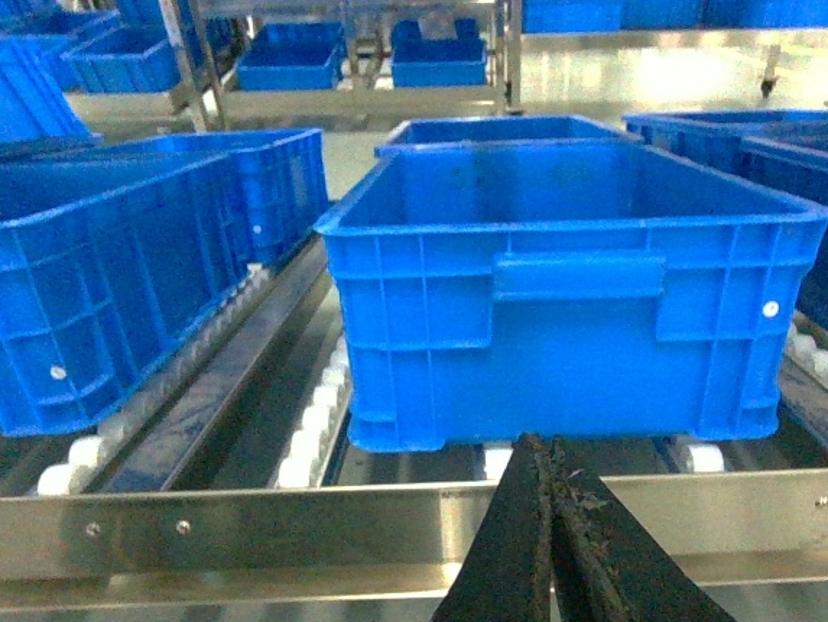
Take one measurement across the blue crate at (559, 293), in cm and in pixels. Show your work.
True size ~ 29.1 cm
Edges: (341, 302), (797, 284)
Size in pixels = sqrt((797 - 341)**2 + (302 - 284)**2) = 456 px
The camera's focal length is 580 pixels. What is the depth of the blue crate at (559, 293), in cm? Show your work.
Depth = focal length * true size / size in pixels = 580 * 29.1 / 456 = 37.0 cm
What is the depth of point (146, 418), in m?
0.499
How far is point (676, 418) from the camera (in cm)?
40.7
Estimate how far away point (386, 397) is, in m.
0.389
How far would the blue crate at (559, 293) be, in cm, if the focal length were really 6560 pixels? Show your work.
Depth = focal length * true size / size in pixels = 6560 * 29.1 / 456 = 418.6 cm
